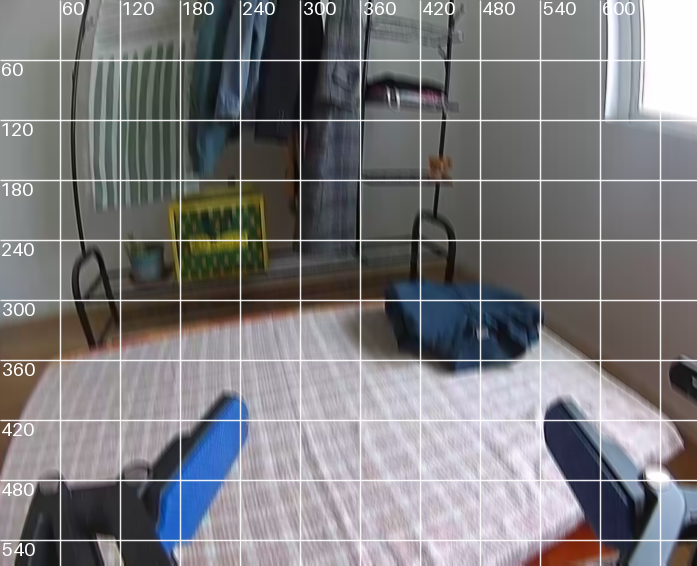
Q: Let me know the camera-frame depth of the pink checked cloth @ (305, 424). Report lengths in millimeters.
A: 485
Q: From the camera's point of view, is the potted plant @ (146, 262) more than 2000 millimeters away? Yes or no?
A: no
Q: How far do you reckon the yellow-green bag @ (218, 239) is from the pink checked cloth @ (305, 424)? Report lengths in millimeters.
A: 827
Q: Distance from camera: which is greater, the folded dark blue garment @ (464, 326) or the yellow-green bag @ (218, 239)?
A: yellow-green bag
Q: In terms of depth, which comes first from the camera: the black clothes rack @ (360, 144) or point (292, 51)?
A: point (292, 51)
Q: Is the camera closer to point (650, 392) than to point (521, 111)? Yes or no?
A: yes
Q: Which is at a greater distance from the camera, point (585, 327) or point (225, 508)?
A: point (585, 327)
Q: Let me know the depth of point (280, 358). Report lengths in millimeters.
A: 642
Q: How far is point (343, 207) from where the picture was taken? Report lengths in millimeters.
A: 1157
